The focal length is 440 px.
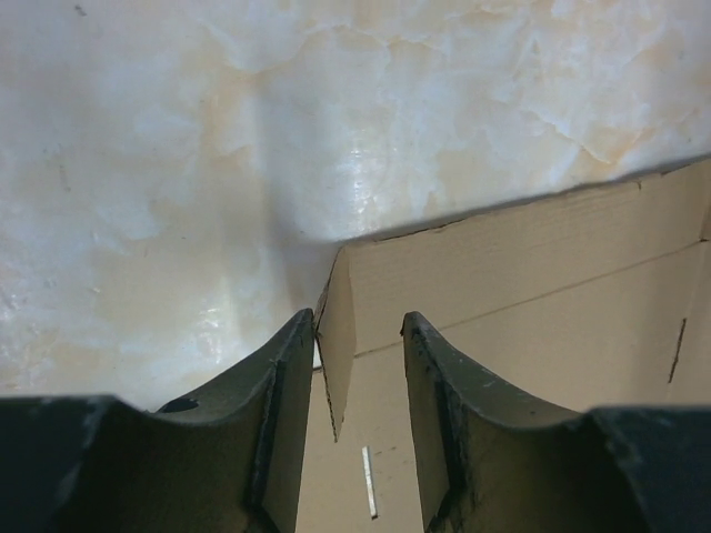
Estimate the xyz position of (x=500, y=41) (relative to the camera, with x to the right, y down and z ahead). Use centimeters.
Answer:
(6.1, -9.9, 18.9)

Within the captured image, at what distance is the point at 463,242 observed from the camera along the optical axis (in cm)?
21.7

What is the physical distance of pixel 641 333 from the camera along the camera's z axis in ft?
0.989

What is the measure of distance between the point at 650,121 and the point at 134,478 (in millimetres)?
287

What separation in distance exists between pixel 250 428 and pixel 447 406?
0.115ft

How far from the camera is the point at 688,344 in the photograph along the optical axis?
1.082ft

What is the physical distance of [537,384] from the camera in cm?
27.5

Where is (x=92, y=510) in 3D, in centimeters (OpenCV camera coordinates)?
(-2.1, 1.9, 3.4)

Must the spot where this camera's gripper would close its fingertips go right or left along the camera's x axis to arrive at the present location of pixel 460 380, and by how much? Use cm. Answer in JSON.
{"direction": "right", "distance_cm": 1.9}

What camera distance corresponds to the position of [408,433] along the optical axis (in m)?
0.248

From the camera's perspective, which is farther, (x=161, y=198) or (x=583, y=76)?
(x=583, y=76)

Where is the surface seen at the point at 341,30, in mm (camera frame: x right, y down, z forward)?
(-7, -90, 163)

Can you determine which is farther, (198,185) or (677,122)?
(677,122)

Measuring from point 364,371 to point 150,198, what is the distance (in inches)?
5.07

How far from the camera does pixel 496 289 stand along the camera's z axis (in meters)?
0.236

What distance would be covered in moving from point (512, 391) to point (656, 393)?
0.331 metres

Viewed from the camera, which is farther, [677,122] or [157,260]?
[677,122]

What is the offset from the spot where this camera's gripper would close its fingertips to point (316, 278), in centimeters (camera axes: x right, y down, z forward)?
(-2.1, -1.4, 4.5)

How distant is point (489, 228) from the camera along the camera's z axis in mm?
220

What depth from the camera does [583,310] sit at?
0.883 feet

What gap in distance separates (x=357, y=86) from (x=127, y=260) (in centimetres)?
11.1

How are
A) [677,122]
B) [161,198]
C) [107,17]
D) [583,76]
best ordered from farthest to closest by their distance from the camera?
1. [677,122]
2. [583,76]
3. [161,198]
4. [107,17]

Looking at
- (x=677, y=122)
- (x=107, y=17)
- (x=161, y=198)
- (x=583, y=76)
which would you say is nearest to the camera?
(x=107, y=17)

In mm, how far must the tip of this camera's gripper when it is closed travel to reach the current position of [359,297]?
57

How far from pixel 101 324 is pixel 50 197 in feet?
0.167

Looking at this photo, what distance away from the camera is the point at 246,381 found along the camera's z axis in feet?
0.290

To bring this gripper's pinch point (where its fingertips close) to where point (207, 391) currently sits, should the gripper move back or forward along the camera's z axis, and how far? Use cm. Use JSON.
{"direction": "back", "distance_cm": 6.6}
